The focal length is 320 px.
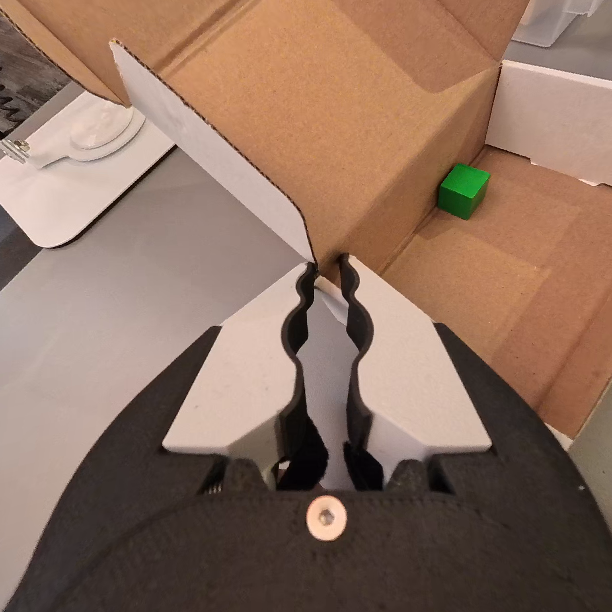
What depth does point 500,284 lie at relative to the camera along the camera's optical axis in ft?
0.541

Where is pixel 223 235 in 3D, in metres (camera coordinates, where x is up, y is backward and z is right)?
(0.052, -0.232, -0.058)

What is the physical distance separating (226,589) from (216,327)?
63 millimetres

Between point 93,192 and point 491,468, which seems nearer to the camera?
point 491,468

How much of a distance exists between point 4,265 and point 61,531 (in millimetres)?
312

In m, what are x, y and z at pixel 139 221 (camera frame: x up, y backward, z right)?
(0.068, -0.259, -0.129)

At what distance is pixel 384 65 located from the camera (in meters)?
0.146

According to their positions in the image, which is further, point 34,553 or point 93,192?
point 93,192

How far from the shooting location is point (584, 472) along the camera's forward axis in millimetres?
130

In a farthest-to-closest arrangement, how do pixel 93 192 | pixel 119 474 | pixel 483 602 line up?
pixel 93 192
pixel 119 474
pixel 483 602

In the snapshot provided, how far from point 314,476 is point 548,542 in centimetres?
12.3

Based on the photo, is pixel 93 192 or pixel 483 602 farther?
pixel 93 192

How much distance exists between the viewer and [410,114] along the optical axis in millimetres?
146

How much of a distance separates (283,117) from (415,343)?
0.379 ft

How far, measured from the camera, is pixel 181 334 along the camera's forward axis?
0.209m

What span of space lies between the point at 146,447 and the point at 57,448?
18.5 centimetres

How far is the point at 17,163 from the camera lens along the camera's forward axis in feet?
1.069

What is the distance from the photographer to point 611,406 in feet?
0.442

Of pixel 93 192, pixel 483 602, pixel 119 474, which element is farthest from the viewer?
pixel 93 192

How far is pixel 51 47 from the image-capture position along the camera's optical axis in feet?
0.372

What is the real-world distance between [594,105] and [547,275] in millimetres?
83

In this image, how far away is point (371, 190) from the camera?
143mm

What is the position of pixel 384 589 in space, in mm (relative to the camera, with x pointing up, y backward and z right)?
(-37, -43, 11)
